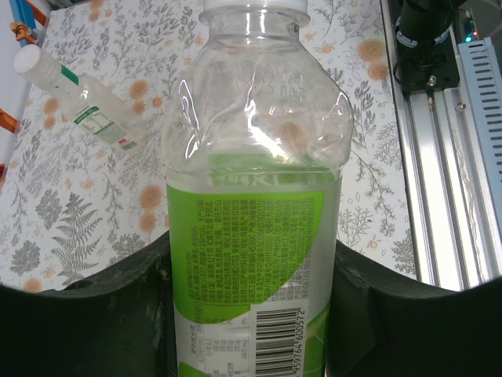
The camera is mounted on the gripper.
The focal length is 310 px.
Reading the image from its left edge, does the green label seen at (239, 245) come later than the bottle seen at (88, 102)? Yes
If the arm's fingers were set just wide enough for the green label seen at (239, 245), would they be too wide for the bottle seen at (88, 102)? No
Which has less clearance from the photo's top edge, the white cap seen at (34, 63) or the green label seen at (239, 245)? The white cap
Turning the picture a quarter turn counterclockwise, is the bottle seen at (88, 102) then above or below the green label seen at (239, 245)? Below
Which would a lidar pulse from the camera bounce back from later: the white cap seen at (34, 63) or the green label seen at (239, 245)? The white cap
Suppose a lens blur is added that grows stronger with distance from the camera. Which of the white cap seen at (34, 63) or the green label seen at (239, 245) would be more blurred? The white cap
